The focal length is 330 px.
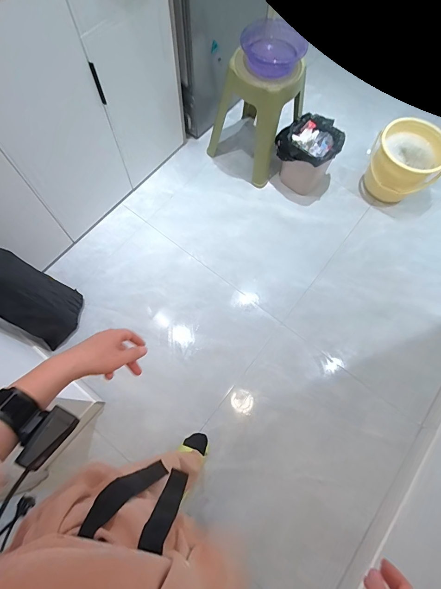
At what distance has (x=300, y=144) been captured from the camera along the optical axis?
1.50m

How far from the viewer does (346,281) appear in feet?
5.09

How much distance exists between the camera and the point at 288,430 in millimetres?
1366

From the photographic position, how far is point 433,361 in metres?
1.37

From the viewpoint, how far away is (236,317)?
1507 millimetres

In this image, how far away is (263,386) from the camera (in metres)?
1.40

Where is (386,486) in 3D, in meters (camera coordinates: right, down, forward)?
(0.624, 0.722, 1.234)

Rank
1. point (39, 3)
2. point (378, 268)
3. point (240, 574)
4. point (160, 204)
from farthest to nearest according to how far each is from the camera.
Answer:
point (160, 204) → point (378, 268) → point (240, 574) → point (39, 3)

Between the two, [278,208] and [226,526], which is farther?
[278,208]

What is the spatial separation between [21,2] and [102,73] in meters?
0.41

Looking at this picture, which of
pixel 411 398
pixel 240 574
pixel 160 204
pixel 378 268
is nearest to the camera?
pixel 240 574

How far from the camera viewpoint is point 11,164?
125.8 cm

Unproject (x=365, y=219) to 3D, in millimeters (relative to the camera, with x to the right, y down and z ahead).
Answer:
(745, -384, 1679)

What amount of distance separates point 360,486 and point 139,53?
1929 millimetres

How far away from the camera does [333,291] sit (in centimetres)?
153.7

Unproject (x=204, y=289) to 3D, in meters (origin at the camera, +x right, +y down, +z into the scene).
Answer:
(-0.079, -0.026, 1.571)

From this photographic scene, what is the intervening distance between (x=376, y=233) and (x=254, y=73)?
940 mm

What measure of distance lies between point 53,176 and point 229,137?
3.149 ft

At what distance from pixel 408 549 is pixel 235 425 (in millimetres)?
668

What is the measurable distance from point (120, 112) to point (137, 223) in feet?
1.61

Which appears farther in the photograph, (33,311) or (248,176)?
(248,176)

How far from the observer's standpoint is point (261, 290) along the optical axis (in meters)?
1.55

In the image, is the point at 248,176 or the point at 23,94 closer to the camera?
the point at 23,94
